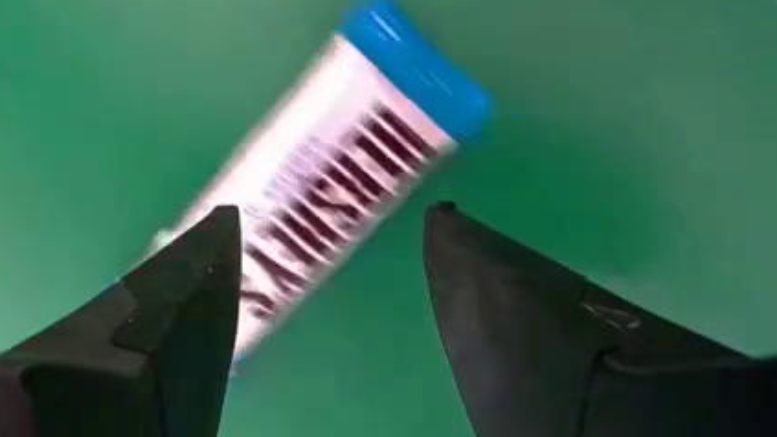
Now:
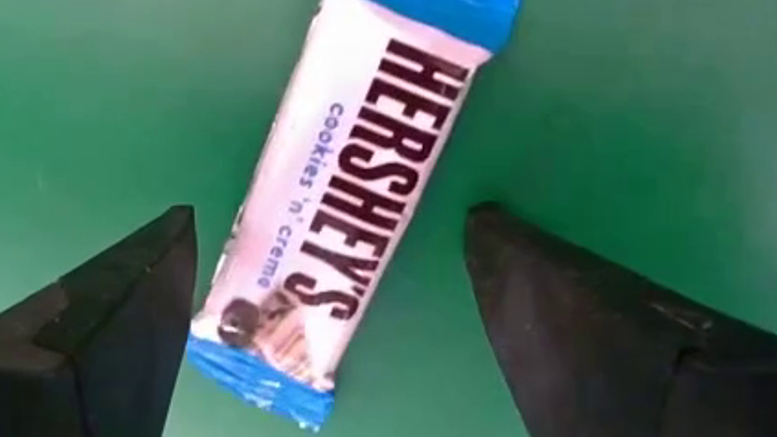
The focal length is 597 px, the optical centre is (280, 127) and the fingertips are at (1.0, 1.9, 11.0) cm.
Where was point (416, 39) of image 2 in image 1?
[401, 111]
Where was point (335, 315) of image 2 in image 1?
[258, 316]
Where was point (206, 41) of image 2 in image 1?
[205, 50]
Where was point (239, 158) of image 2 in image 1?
[200, 157]
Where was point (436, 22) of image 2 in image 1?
[420, 102]
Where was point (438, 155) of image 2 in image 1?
[388, 211]
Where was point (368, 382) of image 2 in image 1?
[270, 377]
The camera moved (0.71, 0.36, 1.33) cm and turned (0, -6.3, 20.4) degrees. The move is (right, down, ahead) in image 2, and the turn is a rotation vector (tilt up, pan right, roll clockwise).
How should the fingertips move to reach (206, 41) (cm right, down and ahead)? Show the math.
Match in image 1: (205, 50)
Lens distortion: small
With the camera's turn undone = (205, 50) rotated by (0, 6.3, -20.4) degrees = (248, 70)
Disparity in x = 248 - 206 = 42 px
Pixels from centre = 248 - 280 = -32 px
Depth = (focal length * move right - pixels from centre * move ahead) / disparity = (597 * 0.71 - (-32) * 1.33) / 42 = (423.87 - (-42.56)) / 42 = 466.43 / 42 = 11.1 cm
Right of the camera = (x - centre x) * depth / focal length = (206 - 280) * 11.1 / 597 = -1.4 cm
Down from the camera = (y - centre y) * depth / focal length = (41 - 127) * 11.1 / 597 = -1.6 cm
From the fingertips = (right, down, depth) - fingertips = (-1.4, -1.6, 11.1) - (1.0, 1.9, 11.0) = (-2.4, -3.5, 0.1) cm
Would closing now pinch that exact spot? no
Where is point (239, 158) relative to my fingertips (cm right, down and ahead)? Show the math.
Match in image 1: (200, 157)
Lens distortion: small
With the camera's turn undone = (200, 157) rotated by (0, 6.3, -20.4) degrees = (280, 171)
Disparity in x = 280 - 239 = 41 px
Pixels from centre = 280 - 280 = 0 px
Depth = (focal length * move right - pixels from centre * move ahead) / disparity = (597 * 0.71 - 0 * 1.33) / 41 = (423.87 - 0) / 41 = 423.87 / 41 = 10.3 cm
Right of the camera = (x - centre x) * depth / focal length = (239 - 280) * 10.3 / 597 = -0.7 cm
Down from the camera = (y - centre y) * depth / focal length = (158 - 127) * 10.3 / 597 = 0.5 cm
From the fingertips = (right, down, depth) - fingertips = (-0.7, 0.5, 10.3) - (1.0, 1.9, 11.0) = (-1.7, -1.4, -0.7) cm
Would closing now pinch that exact spot? maybe
